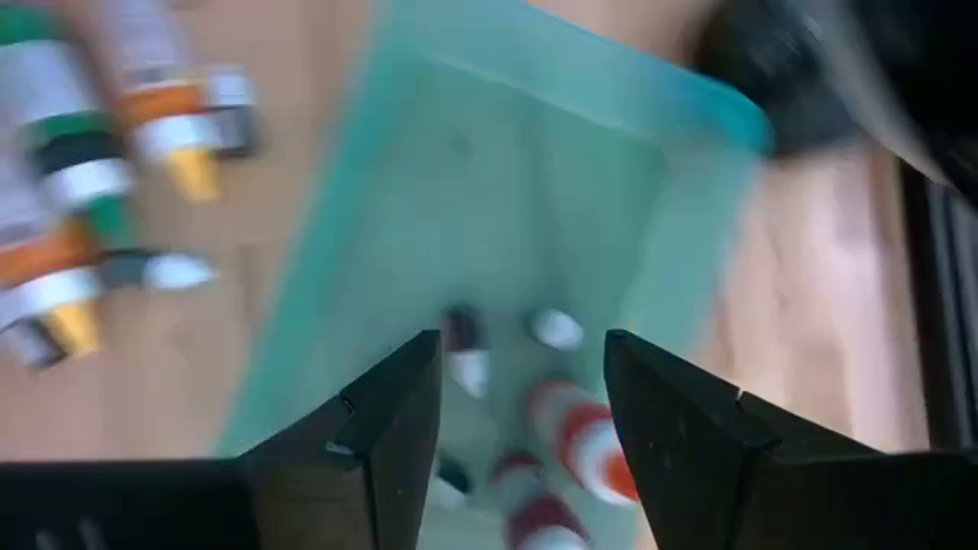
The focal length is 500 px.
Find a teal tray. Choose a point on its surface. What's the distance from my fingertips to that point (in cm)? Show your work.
Where the fingertips would meet: at (535, 360), depth ~ 10.9 cm
Teal tray: at (535, 177), depth ~ 28.9 cm
Ahead = object depth - fingertip depth = 28.9 - 10.9 = 18.0 cm
Right of the fingertips ~ 1.7 cm
Down from the fingertips ~ -7.5 cm
Distance = sqrt(ahead**2 + right**2 + down**2) = sqrt(18.0**2 + 1.7**2 + (-7.5)**2) = 19.6 cm
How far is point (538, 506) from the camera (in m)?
0.220
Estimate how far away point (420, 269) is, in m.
0.279
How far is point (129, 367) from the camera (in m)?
0.259
